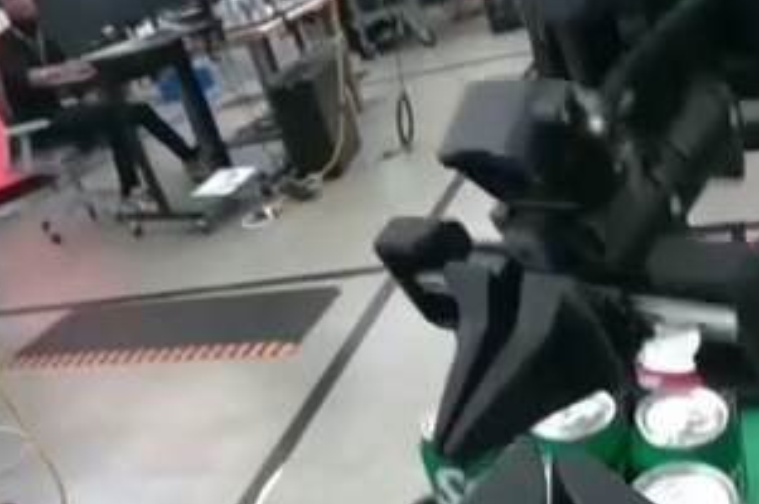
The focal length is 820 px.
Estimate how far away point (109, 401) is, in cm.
285.2
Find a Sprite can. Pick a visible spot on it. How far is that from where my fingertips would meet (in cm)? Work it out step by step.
Where the fingertips would meet: pixel (546, 482), depth ≈ 11.0 cm
Sprite can: pixel (684, 422), depth ≈ 46.7 cm
Ahead = object depth − fingertip depth = 46.7 − 11.0 = 35.7 cm
Right of the fingertips ≈ 11.2 cm
Down from the fingertips ≈ 2.8 cm
Total distance = √(ahead² + right² + down²) = √(35.7² + 11.2² + 2.8²) = 37.5 cm
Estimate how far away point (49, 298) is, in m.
3.85
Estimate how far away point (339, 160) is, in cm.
444.7
